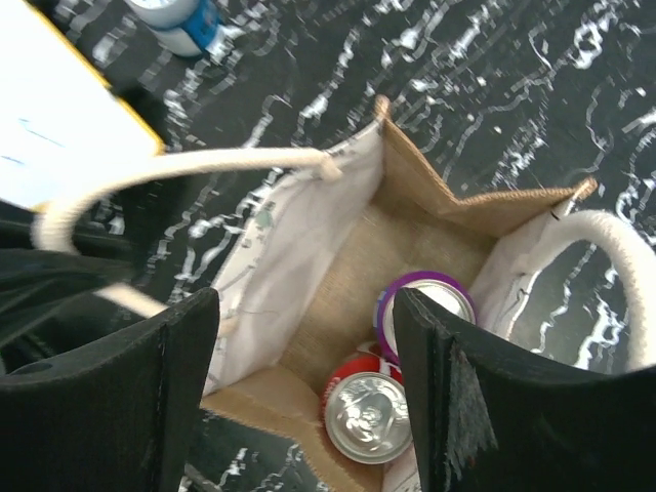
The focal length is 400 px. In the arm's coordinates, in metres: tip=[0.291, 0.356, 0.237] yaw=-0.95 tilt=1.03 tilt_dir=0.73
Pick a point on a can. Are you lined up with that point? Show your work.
Can: at (438, 286)
Where the gripper would land if lowered straight down: (354, 302)
Error right in the image ≈ 0.060 m
Error up in the image ≈ 0.009 m
Image right, in the arm's axes = (cos(yaw), sin(yaw)) = (cos(-0.95), sin(-0.95)) = (0.582, -0.813)
Image up, in the arm's axes = (-sin(yaw), cos(yaw)) = (0.813, 0.582)
Move = error right × image right + error up × image up = 0.060 × (0.582, -0.813) + 0.009 × (0.813, 0.582) = (0.042, -0.044) m
New position = tip + move = (0.291, 0.356) + (0.042, -0.044) = (0.333, 0.312) m
Length of the move = √(0.042² + (-0.044)²) = 0.061 m
Lined up (within 0.02 m)? 0.061 ≥ 0.02, so no
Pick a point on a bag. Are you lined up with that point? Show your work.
Bag: at (365, 214)
Where the gripper would land if lowered straight down: (354, 302)
Error right in the image ≈ 0.010 m
Error up in the image ≈ 0.080 m
Image right, in the arm's axes = (cos(yaw), sin(yaw)) = (cos(-0.95), sin(-0.95)) = (0.582, -0.813)
Image up, in the arm's axes = (-sin(yaw), cos(yaw)) = (0.813, 0.582)
Move = error right × image right + error up × image up = 0.010 × (0.582, -0.813) + 0.080 × (0.813, 0.582) = (0.071, 0.038) m
New position = tip + move = (0.291, 0.356) + (0.071, 0.038) = (0.362, 0.394) m
Length of the move = √(0.071² + 0.038²) = 0.081 m
Lined up (within 0.02 m)? 0.081 ≥ 0.02, so no
